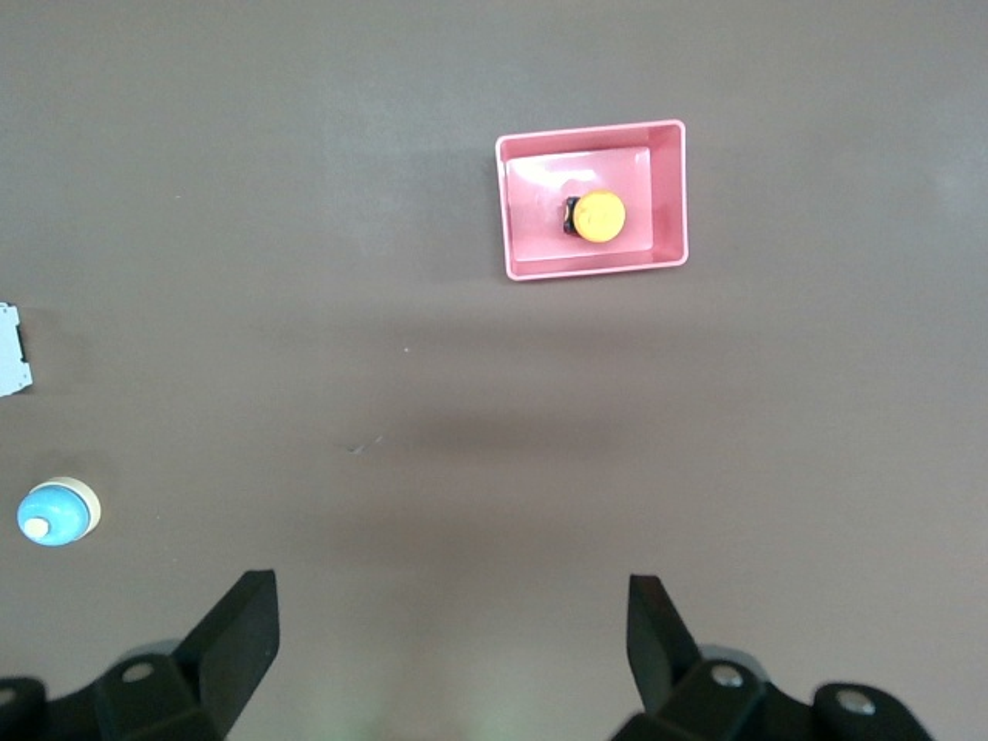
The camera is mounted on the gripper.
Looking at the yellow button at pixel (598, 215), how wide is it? roughly 3.8 cm
